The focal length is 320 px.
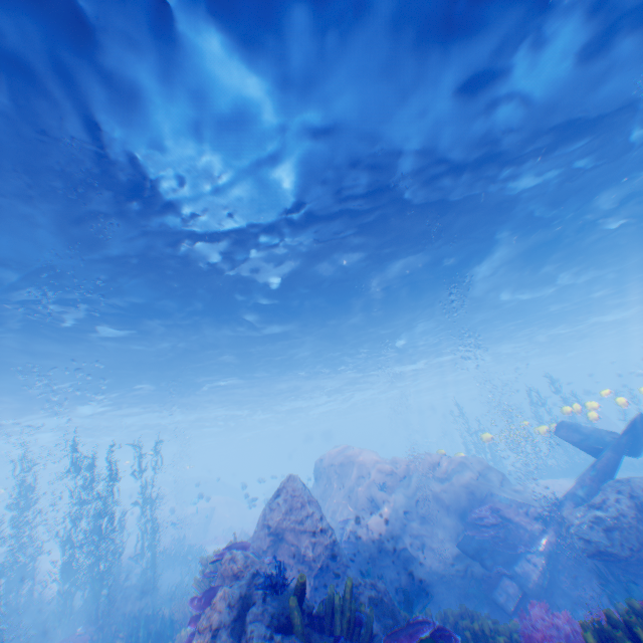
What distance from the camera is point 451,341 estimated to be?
30062 mm

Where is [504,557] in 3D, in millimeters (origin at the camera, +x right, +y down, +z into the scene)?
(6282, 8072, 11016)

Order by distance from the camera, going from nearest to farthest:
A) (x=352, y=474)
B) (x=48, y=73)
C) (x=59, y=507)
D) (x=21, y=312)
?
(x=48, y=73) → (x=21, y=312) → (x=352, y=474) → (x=59, y=507)

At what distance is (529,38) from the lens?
23.9ft

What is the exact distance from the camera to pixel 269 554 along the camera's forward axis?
1025cm

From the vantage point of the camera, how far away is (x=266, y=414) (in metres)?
47.8

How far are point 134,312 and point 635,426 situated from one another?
72.4 feet

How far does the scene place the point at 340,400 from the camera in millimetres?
49156

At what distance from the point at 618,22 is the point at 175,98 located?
10149 millimetres

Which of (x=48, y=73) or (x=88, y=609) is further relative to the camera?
(x=88, y=609)

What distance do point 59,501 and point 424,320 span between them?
48957mm

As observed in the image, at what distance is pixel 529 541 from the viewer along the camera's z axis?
36.0ft

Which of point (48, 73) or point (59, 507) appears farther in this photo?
point (59, 507)

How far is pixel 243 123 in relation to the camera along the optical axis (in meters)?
7.75

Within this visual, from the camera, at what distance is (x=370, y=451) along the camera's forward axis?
19.2 meters

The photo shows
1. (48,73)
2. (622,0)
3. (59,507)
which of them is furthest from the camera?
(59,507)

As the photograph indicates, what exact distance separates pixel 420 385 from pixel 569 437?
3727 centimetres

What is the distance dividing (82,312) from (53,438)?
31.0 metres

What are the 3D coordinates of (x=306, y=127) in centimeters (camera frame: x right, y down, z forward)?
(-37, -493, 816)

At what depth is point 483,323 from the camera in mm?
26766

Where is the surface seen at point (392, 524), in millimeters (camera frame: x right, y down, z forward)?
(2923, 8395, 13266)

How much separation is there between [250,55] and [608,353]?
7751 centimetres
